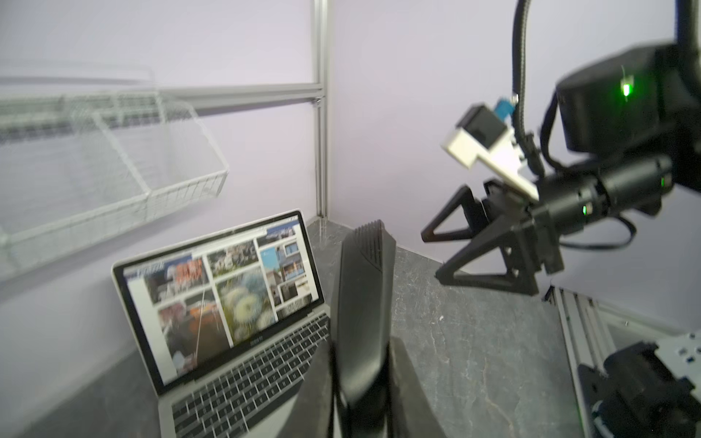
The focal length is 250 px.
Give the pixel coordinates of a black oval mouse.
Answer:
(364, 283)

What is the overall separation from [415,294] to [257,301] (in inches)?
14.22

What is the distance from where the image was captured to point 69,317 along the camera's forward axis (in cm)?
39.5

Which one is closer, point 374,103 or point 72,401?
point 72,401

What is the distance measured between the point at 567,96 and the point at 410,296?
492mm

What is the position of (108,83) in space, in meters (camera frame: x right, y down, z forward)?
(-0.356, -0.180, 0.357)

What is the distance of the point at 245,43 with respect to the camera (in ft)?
1.735

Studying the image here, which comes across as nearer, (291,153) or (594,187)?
(594,187)

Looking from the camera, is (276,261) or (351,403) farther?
(276,261)

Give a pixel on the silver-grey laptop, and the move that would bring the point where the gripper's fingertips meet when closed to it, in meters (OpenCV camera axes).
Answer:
(227, 364), offset (-0.221, 0.192, 0.334)

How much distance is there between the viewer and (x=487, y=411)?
39.8 cm

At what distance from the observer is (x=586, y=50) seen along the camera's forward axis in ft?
1.529

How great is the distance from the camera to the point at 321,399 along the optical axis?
58 millimetres

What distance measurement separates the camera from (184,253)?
40.2cm

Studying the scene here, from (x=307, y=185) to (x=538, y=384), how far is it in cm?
73.9

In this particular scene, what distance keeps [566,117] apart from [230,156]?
0.591 metres

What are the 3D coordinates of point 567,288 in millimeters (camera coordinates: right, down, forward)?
(555, 176, 638)

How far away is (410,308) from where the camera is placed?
1.851ft

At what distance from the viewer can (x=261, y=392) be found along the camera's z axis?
394mm
